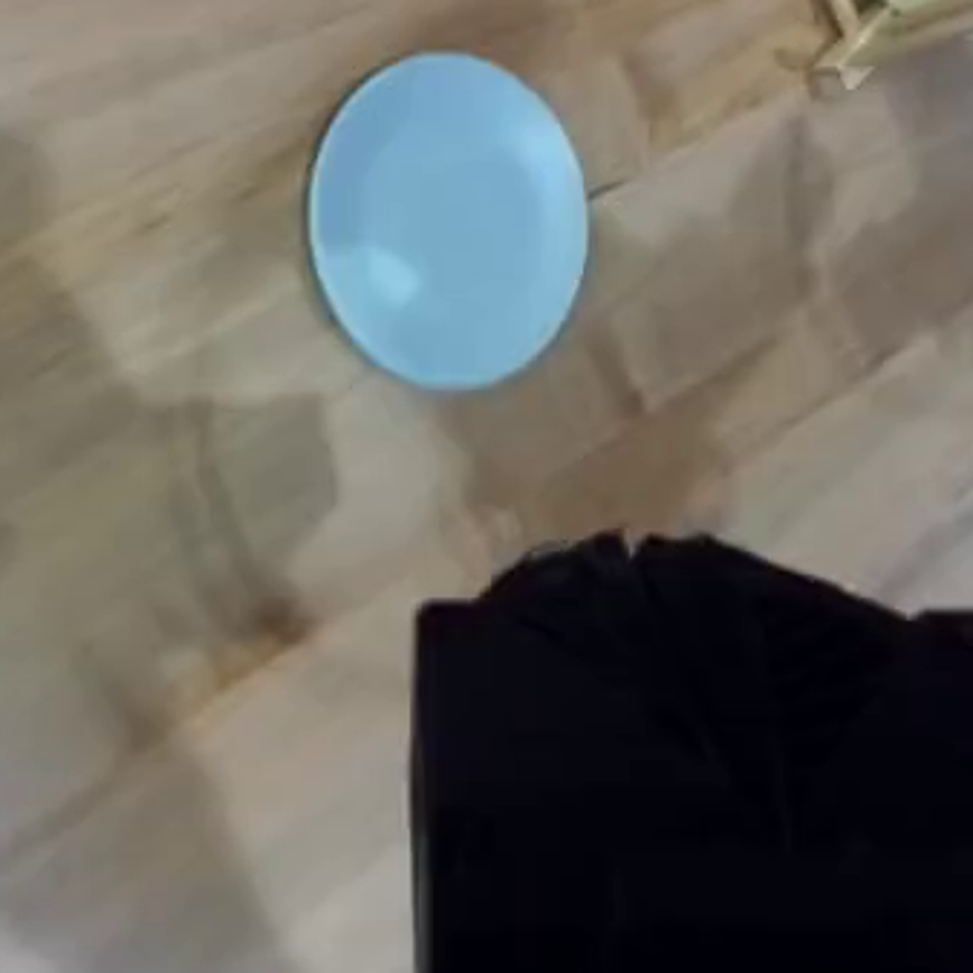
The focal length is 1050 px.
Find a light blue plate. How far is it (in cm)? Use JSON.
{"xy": [446, 186], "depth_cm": 37.3}
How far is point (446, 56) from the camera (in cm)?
36.5
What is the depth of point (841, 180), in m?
0.475
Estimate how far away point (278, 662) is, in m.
0.364
